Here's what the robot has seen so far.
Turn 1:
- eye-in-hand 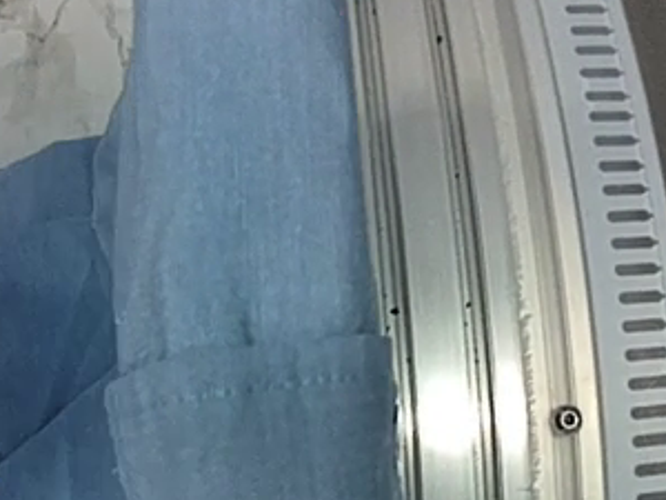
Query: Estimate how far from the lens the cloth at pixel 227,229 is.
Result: The cloth at pixel 227,229 sits 9.6 centimeters from the camera.
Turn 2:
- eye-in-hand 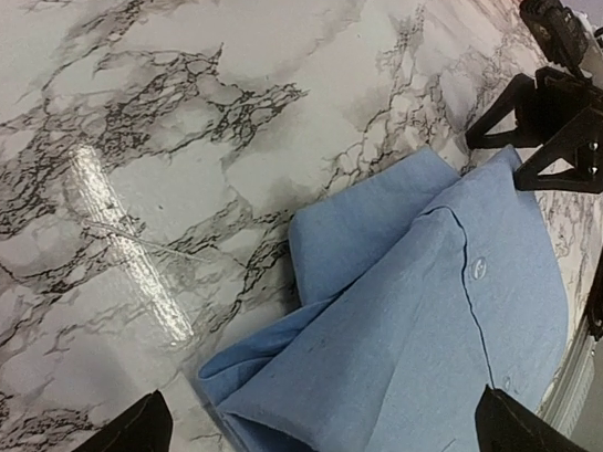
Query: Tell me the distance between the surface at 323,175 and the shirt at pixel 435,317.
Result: In the real scene, the surface at 323,175 and the shirt at pixel 435,317 are separated by 10.0 centimeters, point to point.
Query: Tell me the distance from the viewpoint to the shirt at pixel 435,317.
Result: Along the camera's viewing axis, the shirt at pixel 435,317 is 18.1 centimeters out.
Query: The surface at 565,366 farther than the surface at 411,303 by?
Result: Compared with the surface at 411,303, the surface at 565,366 is farther from the lens by 20.7 centimeters.
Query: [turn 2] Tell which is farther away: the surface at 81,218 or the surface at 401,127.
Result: Measured from the camera, the farther of the surface at 81,218 and the surface at 401,127 is the surface at 401,127.
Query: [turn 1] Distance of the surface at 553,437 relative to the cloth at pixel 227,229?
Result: Going straight from the cloth at pixel 227,229 to the surface at 553,437 covers 20.0 centimeters.
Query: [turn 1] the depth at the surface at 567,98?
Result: Looking through the camera, the surface at 567,98 is about 29.2 centimeters away.
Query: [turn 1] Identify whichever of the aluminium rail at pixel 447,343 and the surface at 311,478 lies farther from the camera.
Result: Of the pair the aluminium rail at pixel 447,343 and the surface at 311,478, the one farther out is the aluminium rail at pixel 447,343.
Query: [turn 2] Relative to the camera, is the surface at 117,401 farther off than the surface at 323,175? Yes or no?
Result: No
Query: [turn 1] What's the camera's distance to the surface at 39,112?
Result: Relative to the camera, the surface at 39,112 sits at a depth of 31.1 centimeters.
